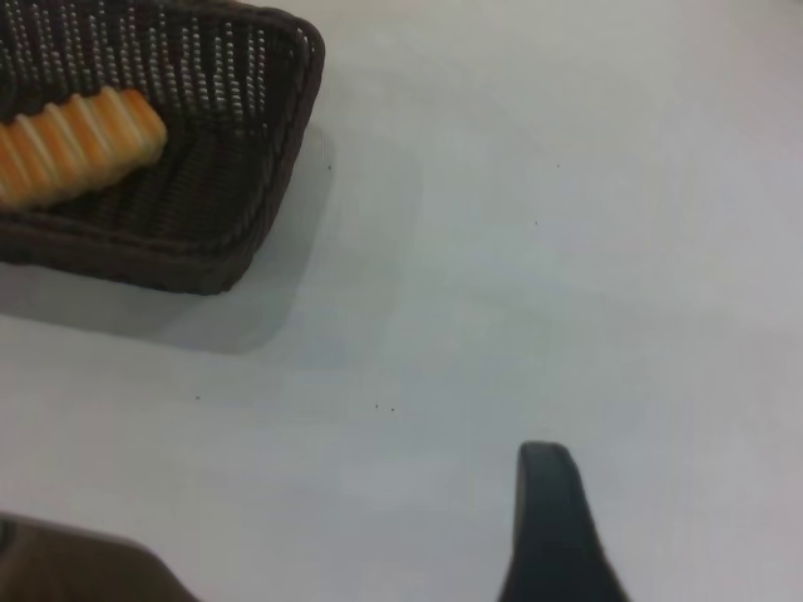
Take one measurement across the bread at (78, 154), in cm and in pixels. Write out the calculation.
True size ≈ 5.6 cm
Endpoints: (61, 104), (90, 190)
Size in pixels = √((90 − 61)² + (190 − 104)²) = 91 px
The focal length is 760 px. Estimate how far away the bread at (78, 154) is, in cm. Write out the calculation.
Depth = focal length × true size / size in pixels = 760 × 5.6 / 91 = 46.8 cm
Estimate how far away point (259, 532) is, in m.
0.417
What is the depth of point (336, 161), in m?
0.555
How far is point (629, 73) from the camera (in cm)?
62.0
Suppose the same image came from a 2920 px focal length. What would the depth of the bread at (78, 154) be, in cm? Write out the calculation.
Depth = focal length × true size / size in pixels = 2920 × 5.6 / 91 = 179.7 cm
